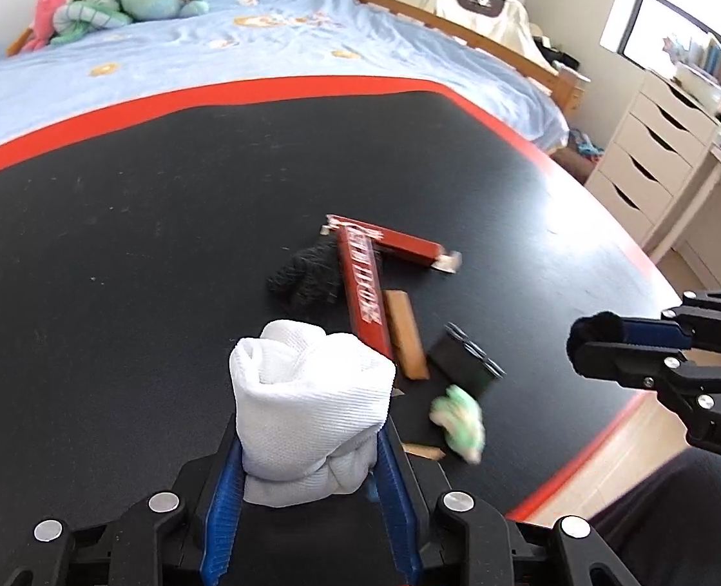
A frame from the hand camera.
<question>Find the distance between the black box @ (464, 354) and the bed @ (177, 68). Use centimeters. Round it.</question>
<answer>74</answer>
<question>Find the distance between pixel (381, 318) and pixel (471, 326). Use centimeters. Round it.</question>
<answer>8</answer>
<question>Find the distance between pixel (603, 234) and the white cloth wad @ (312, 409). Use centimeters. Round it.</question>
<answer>42</answer>
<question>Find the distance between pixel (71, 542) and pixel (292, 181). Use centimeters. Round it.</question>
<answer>29</answer>
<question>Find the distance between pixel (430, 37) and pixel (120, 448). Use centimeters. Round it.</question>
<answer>126</answer>
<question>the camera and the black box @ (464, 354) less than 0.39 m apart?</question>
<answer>Yes</answer>
